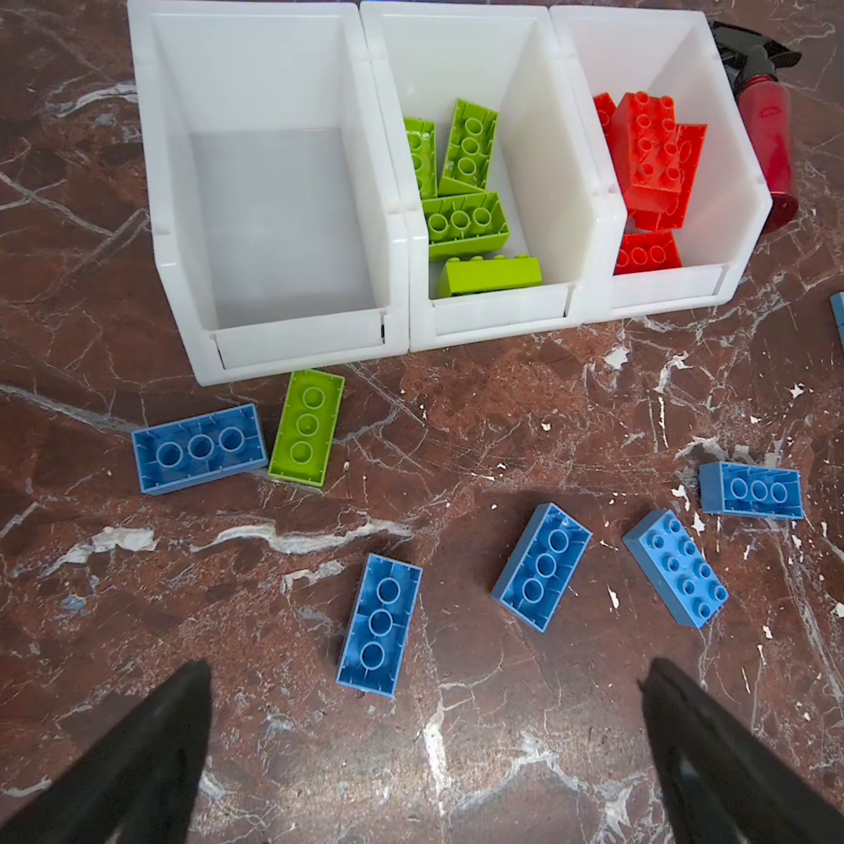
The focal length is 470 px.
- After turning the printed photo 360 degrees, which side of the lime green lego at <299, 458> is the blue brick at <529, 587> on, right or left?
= right
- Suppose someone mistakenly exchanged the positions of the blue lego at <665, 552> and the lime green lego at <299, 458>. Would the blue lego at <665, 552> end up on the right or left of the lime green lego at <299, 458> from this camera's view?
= left
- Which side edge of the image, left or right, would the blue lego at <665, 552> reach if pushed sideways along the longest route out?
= left
